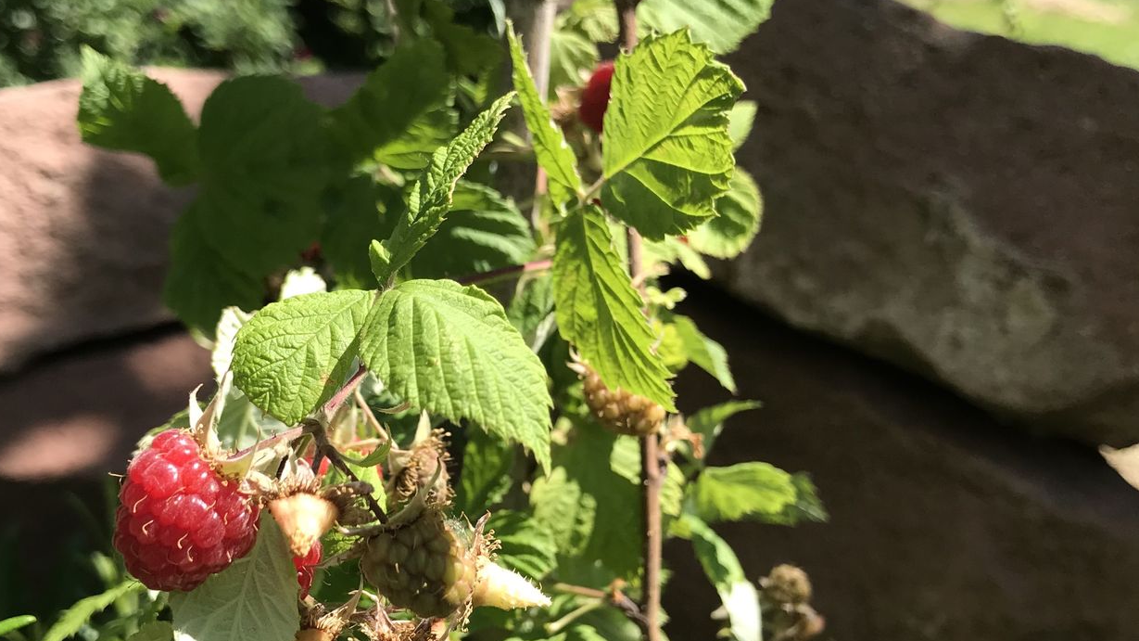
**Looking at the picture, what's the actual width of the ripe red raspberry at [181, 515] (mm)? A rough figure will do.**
approximately 19 mm

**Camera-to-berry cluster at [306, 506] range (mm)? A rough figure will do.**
approximately 207 mm

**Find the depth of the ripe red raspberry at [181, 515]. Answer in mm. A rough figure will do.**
approximately 203 mm

